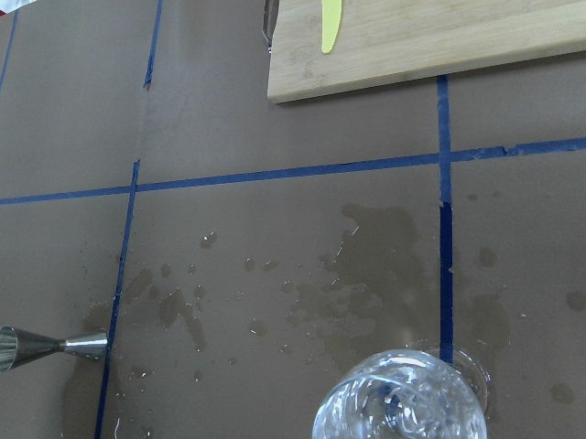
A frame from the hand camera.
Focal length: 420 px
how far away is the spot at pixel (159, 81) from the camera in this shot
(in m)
0.593 m
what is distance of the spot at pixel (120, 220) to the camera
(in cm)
56.9 cm
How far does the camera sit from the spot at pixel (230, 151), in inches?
20.0 in
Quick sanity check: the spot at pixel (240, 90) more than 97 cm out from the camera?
Nope
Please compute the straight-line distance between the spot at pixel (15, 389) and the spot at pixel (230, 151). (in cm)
46.2 cm
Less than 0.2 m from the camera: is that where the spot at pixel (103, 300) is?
Nope
